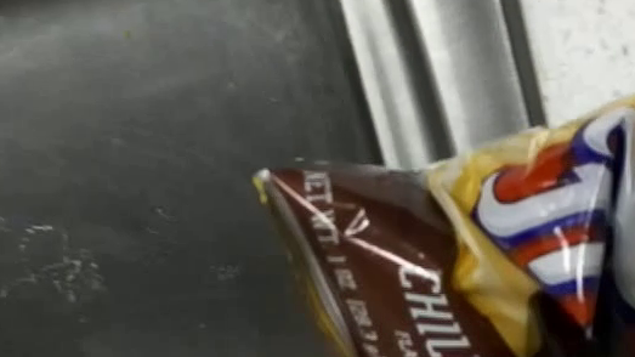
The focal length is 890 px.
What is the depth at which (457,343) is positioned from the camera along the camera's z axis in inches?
6.23

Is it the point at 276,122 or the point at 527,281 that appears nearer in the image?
the point at 527,281

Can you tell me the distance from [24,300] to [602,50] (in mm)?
303

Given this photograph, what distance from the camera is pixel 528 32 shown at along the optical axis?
264 mm

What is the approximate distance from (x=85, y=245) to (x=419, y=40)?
22.5 centimetres

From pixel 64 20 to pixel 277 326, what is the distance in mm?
165

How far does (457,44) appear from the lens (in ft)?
0.868

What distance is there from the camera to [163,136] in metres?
0.411

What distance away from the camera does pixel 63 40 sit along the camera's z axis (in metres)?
0.408

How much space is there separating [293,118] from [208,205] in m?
0.057

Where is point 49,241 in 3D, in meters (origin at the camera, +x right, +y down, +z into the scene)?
(-0.124, 0.030, 0.431)

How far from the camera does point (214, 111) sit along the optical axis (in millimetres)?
405

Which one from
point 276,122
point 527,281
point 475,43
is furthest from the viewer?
point 276,122

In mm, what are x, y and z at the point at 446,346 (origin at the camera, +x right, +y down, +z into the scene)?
(23, 31, 159)

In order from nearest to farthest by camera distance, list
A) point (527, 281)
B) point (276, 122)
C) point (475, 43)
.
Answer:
point (527, 281) → point (475, 43) → point (276, 122)

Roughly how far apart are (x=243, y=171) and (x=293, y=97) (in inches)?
1.61

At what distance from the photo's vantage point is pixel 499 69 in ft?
0.864

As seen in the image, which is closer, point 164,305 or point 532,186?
point 532,186

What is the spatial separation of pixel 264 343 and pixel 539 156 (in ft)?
0.956

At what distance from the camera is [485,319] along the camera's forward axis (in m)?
0.156

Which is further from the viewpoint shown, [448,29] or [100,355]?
[100,355]

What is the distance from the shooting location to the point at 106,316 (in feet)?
1.432

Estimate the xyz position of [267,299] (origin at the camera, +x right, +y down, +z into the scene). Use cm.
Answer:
(-2.3, 5.7, 42.2)
